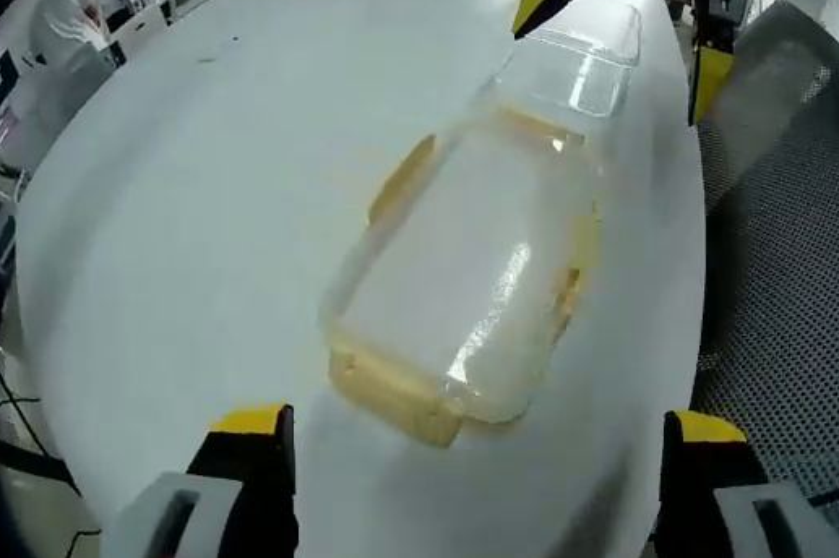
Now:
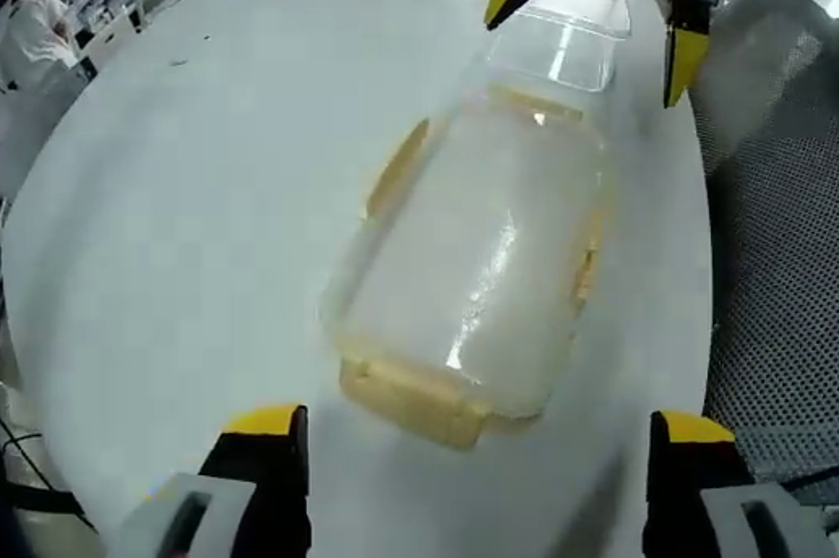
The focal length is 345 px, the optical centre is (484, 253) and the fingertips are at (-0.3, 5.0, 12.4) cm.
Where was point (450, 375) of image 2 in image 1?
[428, 374]
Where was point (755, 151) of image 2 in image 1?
[761, 179]
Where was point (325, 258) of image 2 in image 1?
[327, 259]
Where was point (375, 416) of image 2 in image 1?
[361, 408]
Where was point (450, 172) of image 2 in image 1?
[452, 188]
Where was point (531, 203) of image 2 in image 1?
[527, 222]
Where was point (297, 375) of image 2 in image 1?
[293, 371]
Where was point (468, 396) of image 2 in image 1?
[443, 396]
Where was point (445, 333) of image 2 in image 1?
[431, 336]
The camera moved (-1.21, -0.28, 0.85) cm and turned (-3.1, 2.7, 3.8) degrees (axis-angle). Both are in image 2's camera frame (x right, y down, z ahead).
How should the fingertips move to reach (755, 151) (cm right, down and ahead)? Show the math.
Same point in image 1: (761, 179)
Lens distortion: too large to triangulate
Estimated depth ≈ 20.3 cm
Right of the camera ≈ 21.8 cm
Down from the camera ≈ -8.2 cm
Offset = (right, down, depth) - fingertips = (21.8, -8.2, 20.3) - (-0.3, 5.0, 12.4) = (22.1, -13.2, 7.9) cm
Between the fingers? no
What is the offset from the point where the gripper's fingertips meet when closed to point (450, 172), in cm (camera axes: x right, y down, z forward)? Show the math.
Same point in image 1: (452, 188)
Lens distortion: small
With the camera's turn undone = (452, 188) rotated by (3.1, -2.7, -3.8) degrees = (430, 171)
Shift in x = 430 - 450 = -20 px
Pixels from centre = 430 - 484 = -54 px
Depth = (focal length * move right - pixels from centre * move ahead) / shift = (345 * (-1.21) - (-54) * 0.85) / (-20) = (-417.45 - (-45.9)) / (-20) = -371.55 / (-20) = 18.6 cm
Right of the camera = (x - centre x) * depth / focal length = (450 - 484) * 18.6 / 345 = -1.8 cm
Down from the camera = (y - centre y) * depth / focal length = (172 - 253) * 18.6 / 345 = -4.4 cm
Offset = (right, down, depth) - fingertips = (-1.8, -4.4, 18.6) - (-0.3, 5.0, 12.4) = (-1.5, -9.4, 6.2) cm
Between the fingers? no
